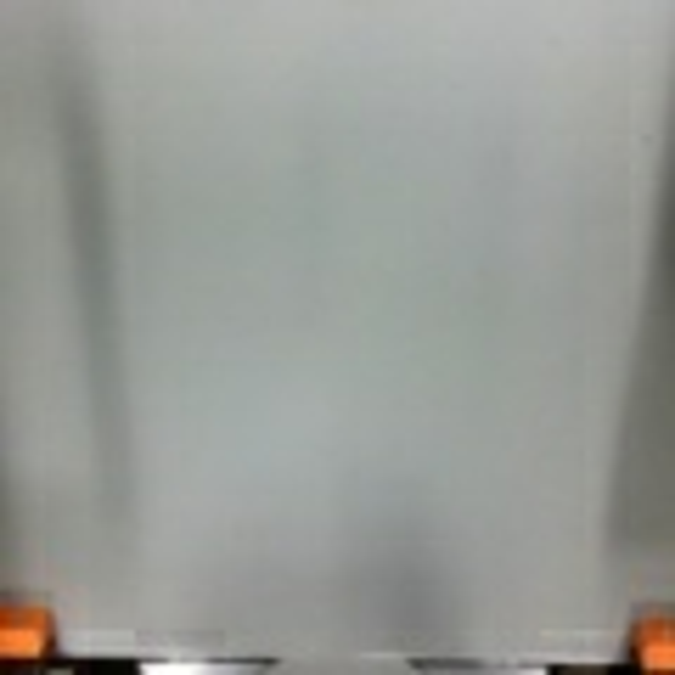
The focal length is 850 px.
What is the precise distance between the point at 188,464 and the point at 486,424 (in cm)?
12.4

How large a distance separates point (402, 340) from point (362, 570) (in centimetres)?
10.8

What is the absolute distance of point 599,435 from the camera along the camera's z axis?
34.7 cm

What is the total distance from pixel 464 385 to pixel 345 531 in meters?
0.084

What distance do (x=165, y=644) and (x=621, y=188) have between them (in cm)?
27.3

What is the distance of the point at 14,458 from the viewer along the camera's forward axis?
1.166ft

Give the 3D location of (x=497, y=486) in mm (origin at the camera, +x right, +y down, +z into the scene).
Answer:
(56, 51, 357)

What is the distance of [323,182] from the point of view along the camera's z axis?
0.310 meters

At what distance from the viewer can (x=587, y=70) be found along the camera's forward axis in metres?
0.295

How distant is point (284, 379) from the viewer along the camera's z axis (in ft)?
1.111

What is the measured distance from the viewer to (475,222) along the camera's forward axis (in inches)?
12.40

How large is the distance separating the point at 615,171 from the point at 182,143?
15.5 centimetres

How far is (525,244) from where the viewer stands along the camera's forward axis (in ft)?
1.043

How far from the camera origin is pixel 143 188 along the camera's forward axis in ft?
1.024

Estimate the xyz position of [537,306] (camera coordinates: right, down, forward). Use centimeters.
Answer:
(6.6, -2.2, 32.6)

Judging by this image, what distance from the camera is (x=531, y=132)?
30.3 cm

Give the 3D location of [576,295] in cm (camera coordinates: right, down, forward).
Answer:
(8.0, -2.6, 32.5)

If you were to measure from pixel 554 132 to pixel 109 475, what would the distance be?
222 mm
